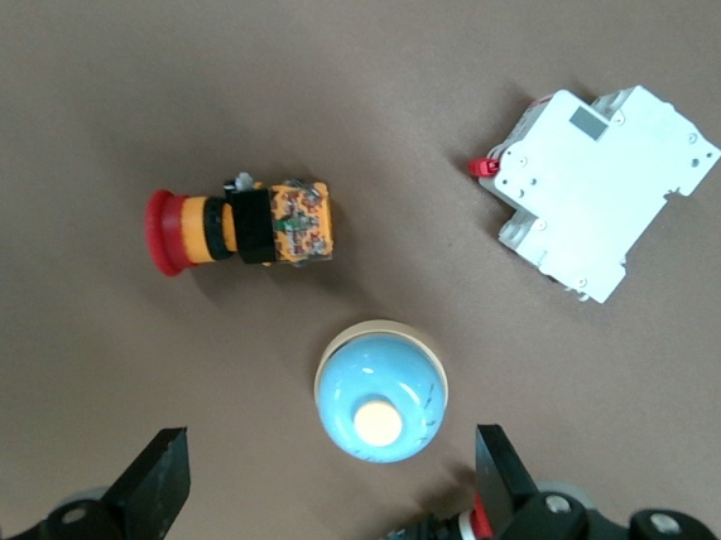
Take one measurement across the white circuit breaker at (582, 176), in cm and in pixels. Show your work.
True span ≈ 7.6 cm
Endpoints: (520, 254), (649, 93)
Span in pixels = √((649 - 520)² + (254 - 93)²) = 206 px
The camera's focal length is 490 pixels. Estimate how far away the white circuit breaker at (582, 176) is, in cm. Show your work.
Depth = focal length · true span / span in pixels = 490 · 7.6 / 206 = 18.1 cm
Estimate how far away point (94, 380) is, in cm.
25.3
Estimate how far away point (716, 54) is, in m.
0.209
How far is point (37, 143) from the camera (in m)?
0.231
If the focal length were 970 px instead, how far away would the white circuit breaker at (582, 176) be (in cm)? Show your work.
Depth = focal length · true span / span in pixels = 970 · 7.6 / 206 = 35.8 cm
